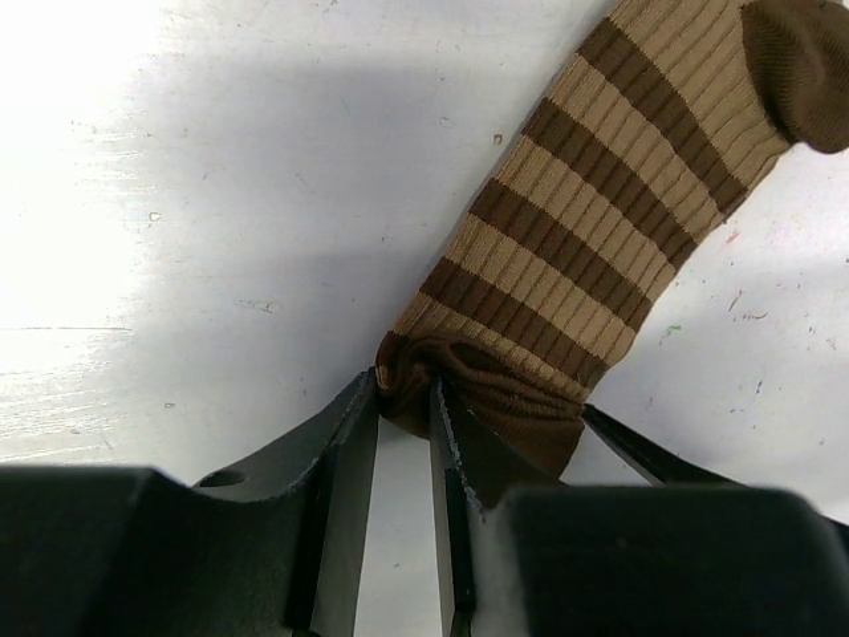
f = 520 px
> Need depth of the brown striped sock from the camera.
In this image, the depth of the brown striped sock is roughly 6 inches.
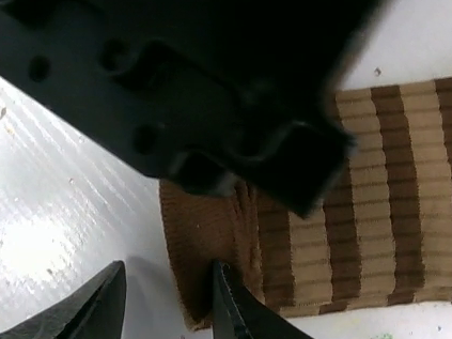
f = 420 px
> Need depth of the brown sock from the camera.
In this image, the depth of the brown sock is roughly 6 inches.
